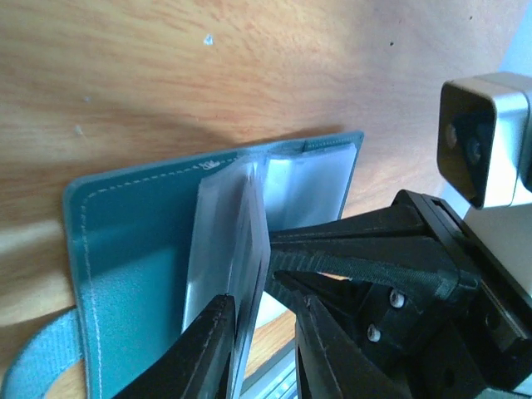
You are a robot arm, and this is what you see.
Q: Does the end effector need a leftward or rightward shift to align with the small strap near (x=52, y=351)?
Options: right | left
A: left
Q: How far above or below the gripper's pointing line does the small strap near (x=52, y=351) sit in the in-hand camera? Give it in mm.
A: 9mm down
